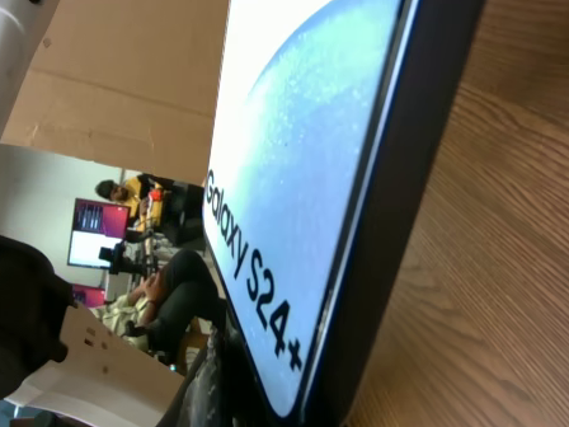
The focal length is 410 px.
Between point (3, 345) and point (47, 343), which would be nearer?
point (3, 345)

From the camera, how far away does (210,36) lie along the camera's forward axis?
76.9 cm

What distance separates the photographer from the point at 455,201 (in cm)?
38.2

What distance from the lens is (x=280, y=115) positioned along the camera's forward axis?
0.07 metres

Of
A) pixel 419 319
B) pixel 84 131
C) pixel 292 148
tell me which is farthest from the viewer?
pixel 84 131

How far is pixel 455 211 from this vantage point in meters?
0.38

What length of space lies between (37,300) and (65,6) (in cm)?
63.4

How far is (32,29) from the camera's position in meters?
0.18

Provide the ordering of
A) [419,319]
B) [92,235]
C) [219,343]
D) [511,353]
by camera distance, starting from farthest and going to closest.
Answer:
[92,235], [419,319], [511,353], [219,343]

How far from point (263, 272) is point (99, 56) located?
808 mm

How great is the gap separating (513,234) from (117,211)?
12.347 feet

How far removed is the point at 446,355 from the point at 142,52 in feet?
2.31

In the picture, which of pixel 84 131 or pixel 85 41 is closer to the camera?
pixel 85 41

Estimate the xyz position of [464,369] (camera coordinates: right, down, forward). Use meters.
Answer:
(0.144, 0.125, 0.341)

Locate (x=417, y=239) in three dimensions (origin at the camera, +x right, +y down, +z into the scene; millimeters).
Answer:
(130, 26, 417)

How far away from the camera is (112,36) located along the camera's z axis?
0.73m

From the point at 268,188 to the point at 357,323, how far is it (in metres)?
0.03

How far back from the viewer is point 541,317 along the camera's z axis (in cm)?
29.4

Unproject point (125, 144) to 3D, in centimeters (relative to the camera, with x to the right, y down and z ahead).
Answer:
(-32.6, -14.2, 82.0)

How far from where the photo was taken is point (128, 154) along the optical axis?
0.83 meters

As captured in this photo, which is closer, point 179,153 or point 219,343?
point 219,343

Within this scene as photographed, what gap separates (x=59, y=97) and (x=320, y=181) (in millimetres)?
847

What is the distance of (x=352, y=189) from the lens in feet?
0.15
